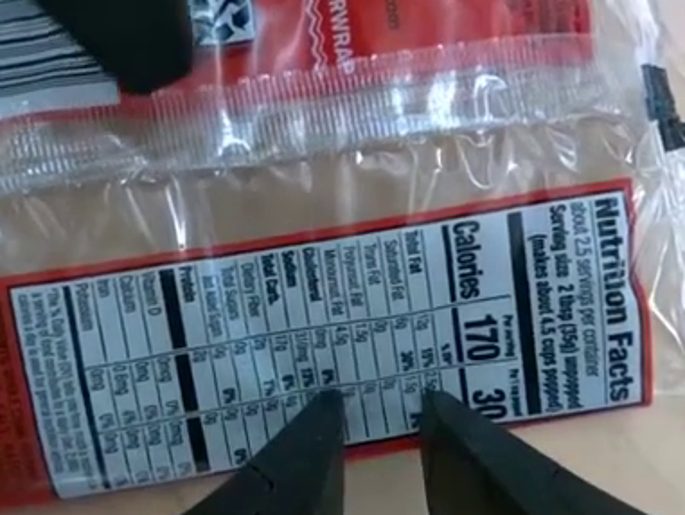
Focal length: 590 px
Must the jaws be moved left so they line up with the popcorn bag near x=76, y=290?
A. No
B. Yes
B. Yes
